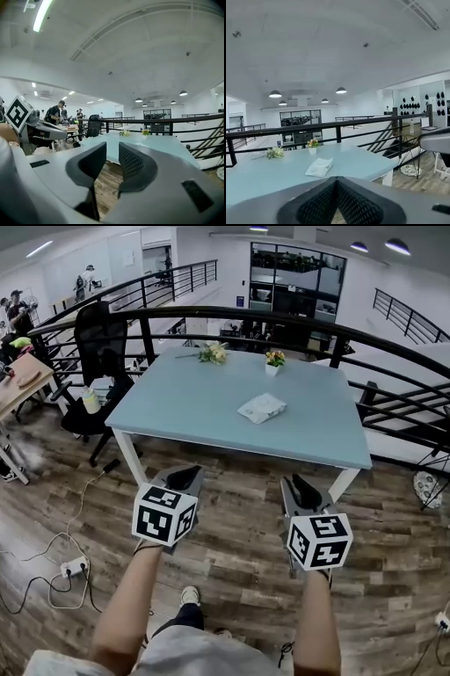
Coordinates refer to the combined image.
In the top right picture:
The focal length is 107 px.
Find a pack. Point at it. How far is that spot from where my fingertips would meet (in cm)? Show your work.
Where the fingertips would meet: pixel (341, 171), depth ≈ 11.0 cm
Pack: pixel (320, 166), depth ≈ 62.1 cm
Forward = object depth - fingertip depth = 62.1 - 11.0 = 51.1 cm
Right of the fingertips ≈ -9.1 cm
Down from the fingertips ≈ 22.0 cm
Distance = √(forward² + right² + down²) = √(51.1² + (-9.1)² + 22.0²) = 56.4 cm
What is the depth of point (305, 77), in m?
5.067
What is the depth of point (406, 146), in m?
2.260
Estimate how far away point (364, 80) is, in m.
4.460
